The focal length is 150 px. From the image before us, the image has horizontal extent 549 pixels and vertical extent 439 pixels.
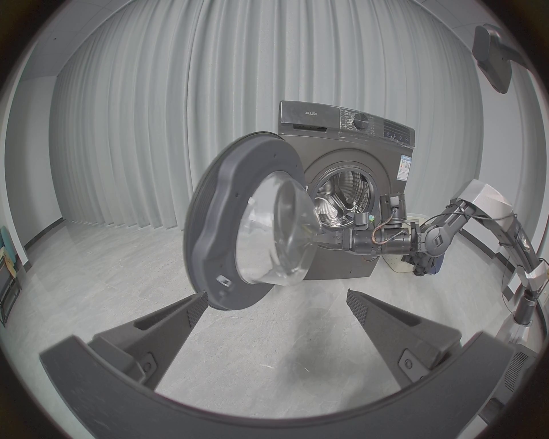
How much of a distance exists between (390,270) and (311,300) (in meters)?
0.63

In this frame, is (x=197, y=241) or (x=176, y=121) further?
(x=176, y=121)

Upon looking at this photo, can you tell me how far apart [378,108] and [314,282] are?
128.9 centimetres

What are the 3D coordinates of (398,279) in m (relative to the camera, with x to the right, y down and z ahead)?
(0.800, 0.391, 0.749)

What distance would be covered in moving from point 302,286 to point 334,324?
25.7cm

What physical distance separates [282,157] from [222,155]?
144 mm

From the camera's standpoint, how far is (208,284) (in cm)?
22.8

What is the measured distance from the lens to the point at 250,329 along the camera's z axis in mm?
536

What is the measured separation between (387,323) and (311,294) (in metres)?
0.75

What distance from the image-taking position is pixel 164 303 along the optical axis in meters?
0.58

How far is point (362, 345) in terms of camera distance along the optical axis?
0.44 metres

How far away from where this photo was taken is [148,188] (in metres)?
1.06

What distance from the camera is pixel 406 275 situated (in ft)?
2.52

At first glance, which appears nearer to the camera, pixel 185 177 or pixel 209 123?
pixel 209 123

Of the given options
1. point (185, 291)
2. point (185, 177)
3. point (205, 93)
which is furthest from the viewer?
point (185, 177)

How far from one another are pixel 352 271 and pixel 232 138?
1165 millimetres

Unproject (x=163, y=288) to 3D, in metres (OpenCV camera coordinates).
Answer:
(-0.614, 0.385, 0.664)

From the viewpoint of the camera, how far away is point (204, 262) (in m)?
0.21

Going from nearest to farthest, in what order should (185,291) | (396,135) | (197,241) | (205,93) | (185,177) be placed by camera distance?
(197,241)
(396,135)
(185,291)
(205,93)
(185,177)

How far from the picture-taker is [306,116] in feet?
1.44

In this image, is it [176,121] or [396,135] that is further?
[176,121]

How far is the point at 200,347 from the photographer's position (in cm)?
43.3

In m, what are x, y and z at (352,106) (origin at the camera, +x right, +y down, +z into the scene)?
(0.543, -0.787, 0.802)
